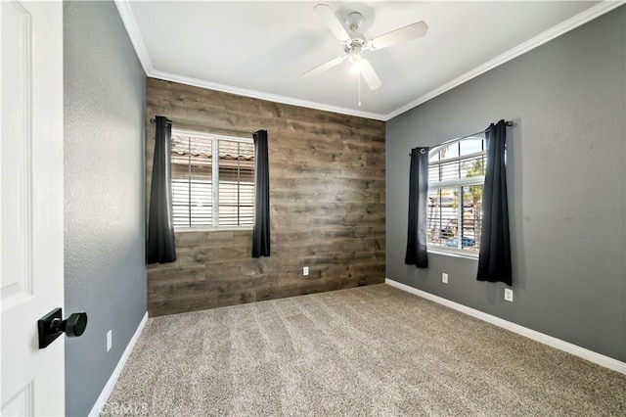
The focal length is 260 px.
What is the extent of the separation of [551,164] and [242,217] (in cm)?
333

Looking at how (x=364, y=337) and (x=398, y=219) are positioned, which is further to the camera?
(x=398, y=219)

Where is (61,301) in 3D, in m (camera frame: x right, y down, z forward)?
(-0.71, 0.26, 0.72)

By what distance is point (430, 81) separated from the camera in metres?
3.18

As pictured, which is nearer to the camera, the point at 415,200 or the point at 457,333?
the point at 457,333

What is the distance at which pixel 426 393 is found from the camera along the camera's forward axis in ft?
5.71

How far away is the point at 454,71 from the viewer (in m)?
2.96

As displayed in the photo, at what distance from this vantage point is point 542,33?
2324 mm

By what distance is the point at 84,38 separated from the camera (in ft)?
4.57

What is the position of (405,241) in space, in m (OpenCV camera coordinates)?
(1.42, 0.50, 3.94)

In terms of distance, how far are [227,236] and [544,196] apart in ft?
11.2

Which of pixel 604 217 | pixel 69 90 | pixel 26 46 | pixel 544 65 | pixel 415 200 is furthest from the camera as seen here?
pixel 415 200

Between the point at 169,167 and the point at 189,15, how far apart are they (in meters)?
1.52

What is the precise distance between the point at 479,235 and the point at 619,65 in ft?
5.90

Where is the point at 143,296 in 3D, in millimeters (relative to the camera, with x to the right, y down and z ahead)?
(-1818, 938, 2750)

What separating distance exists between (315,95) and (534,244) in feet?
9.90

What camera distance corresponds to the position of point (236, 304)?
3.31 metres

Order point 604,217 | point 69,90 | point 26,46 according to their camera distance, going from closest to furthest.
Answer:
point 26,46
point 69,90
point 604,217

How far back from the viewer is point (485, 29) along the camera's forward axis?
2.28 meters

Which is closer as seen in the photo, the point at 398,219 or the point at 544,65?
the point at 544,65

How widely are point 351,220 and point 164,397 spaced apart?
10.0 ft

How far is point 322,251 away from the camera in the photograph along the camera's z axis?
3.86m

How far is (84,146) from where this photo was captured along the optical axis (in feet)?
4.54
